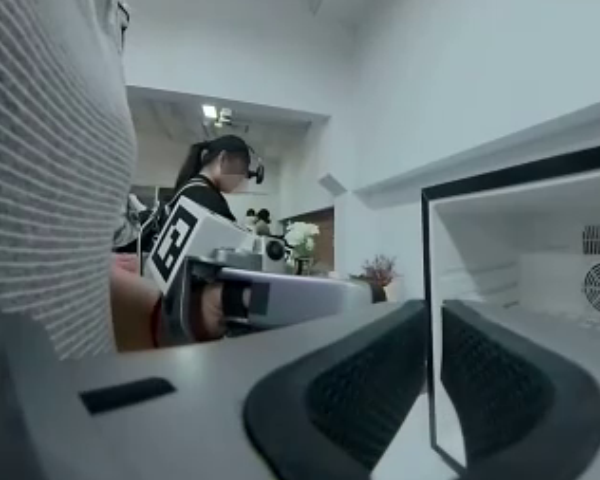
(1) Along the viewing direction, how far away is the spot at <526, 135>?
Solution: roughly 691 millimeters
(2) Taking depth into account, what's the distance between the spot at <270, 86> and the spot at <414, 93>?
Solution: roughly 1260 millimeters
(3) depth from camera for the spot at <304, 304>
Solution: roughly 169 millimeters
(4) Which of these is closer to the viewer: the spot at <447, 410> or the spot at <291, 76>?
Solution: the spot at <447, 410>
